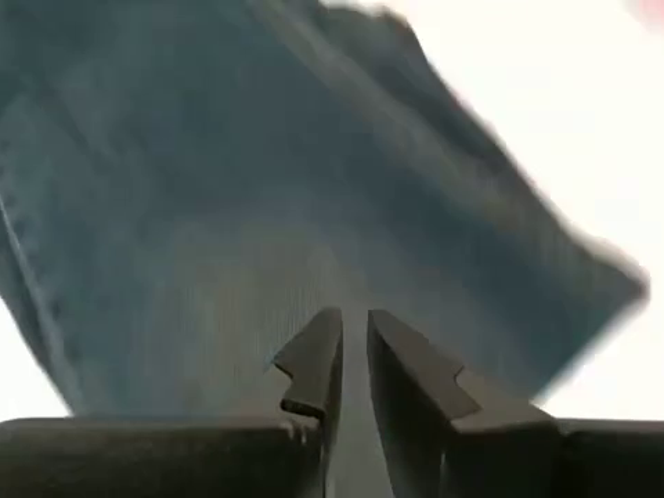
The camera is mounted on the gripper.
### How far back from the lens is the garment seen at 253,208?
23.5 cm

### How far from the garment seen at 253,208 is pixel 269,87?
7.1 cm

### Which has the larger depth value, pixel 570,342 or pixel 284,46?
Pixel 284,46

### Of pixel 610,314 and pixel 69,219, which is a longer way from the camera?
Pixel 69,219

### What is the direct line distance between pixel 570,342 and pixel 69,219?
26.2 cm

### In this picture, how far from the camera is pixel 394,281?
21.7 cm

### If I'm looking through this camera, how far away is pixel 324,240?
22.7 cm

### From where this photo was taken, how far away is pixel 269,87?
25.0 cm

